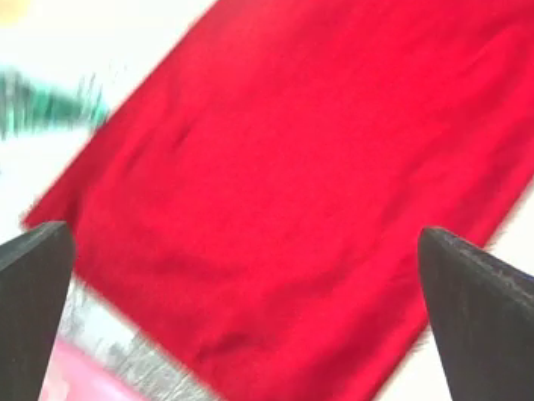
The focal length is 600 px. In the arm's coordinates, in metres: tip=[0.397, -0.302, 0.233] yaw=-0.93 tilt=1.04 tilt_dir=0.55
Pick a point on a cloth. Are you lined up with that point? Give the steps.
Cloth: pixel (383, 82)
Going straight down, the gripper lands at: (195, 250)
Gap right in the picture ≈ 0.118 m
Gap up in the picture ≈ 0.106 m
Picture right, in the arm's axes = (cos(yaw), sin(yaw)) = (cos(-0.93), sin(-0.93)) = (0.598, -0.802)
Picture up, in the arm's axes = (-sin(yaw), cos(yaw)) = (0.802, 0.598)
Move = gap right × picture right + gap up × picture up = 0.118 × (0.598, -0.802) + 0.106 × (0.802, 0.598) = (0.156, -0.031) m
Goal = tip + move = (0.397, -0.302) + (0.156, -0.031) = (0.553, -0.333) m
Distance to move = √(0.156² + (-0.031)²) = 0.159 m
Lined up (within 0.02 m)? 0.159 ≥ 0.02, so no
